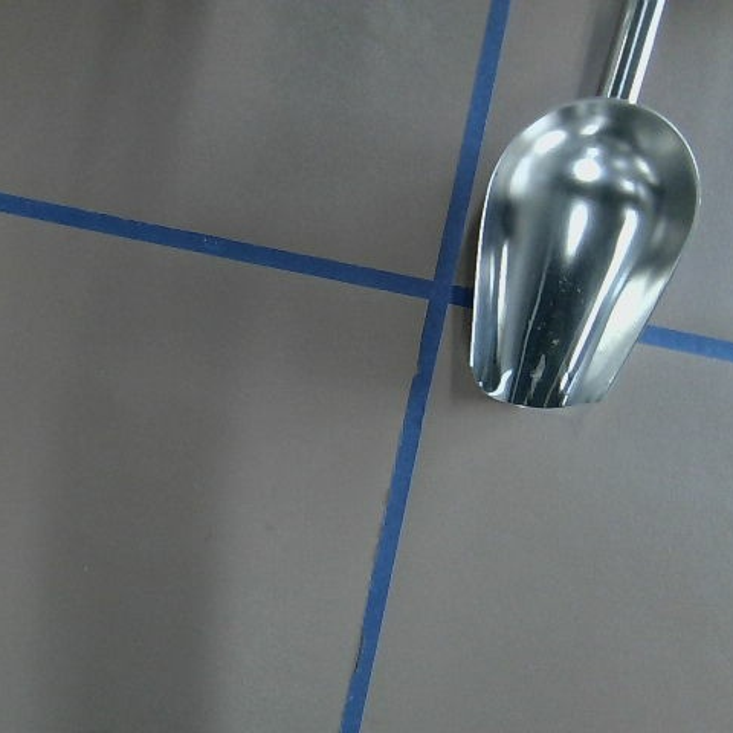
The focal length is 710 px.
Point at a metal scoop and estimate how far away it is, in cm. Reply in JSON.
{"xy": [578, 260], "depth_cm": 33.7}
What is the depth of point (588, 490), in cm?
36.9
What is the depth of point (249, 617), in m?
0.369
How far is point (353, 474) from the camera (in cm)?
37.0
